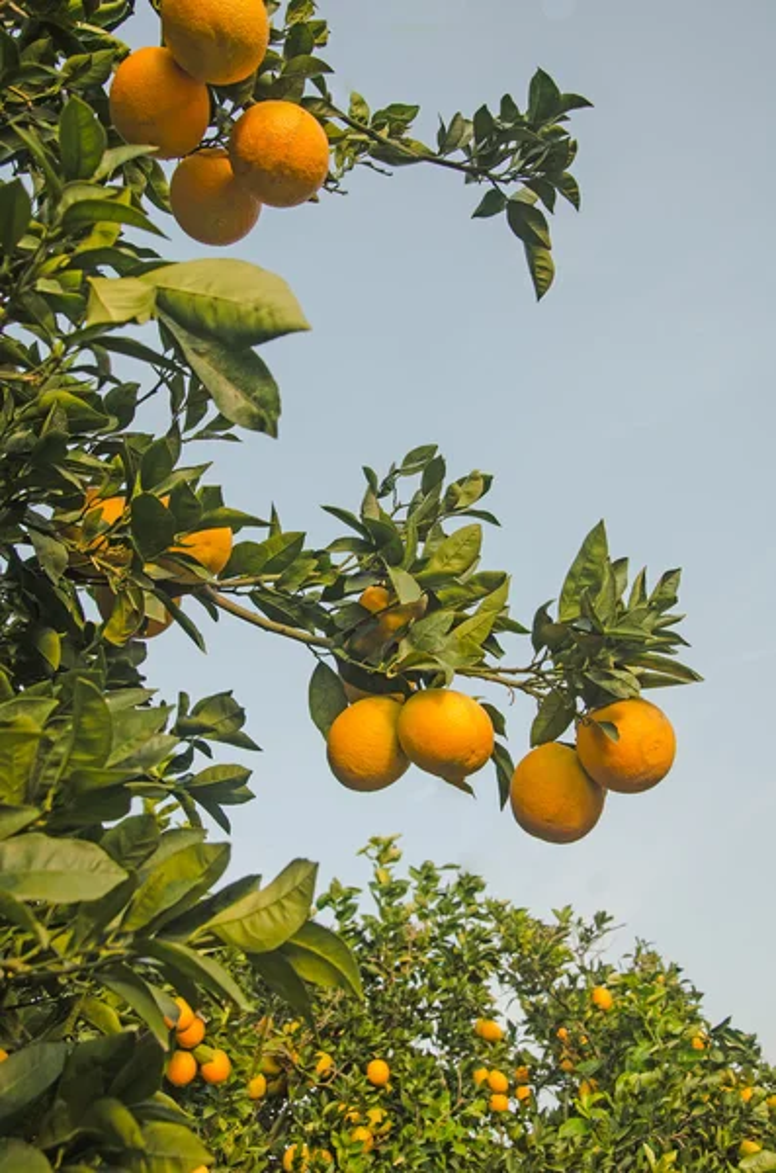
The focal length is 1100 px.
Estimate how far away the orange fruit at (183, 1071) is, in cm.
300.4
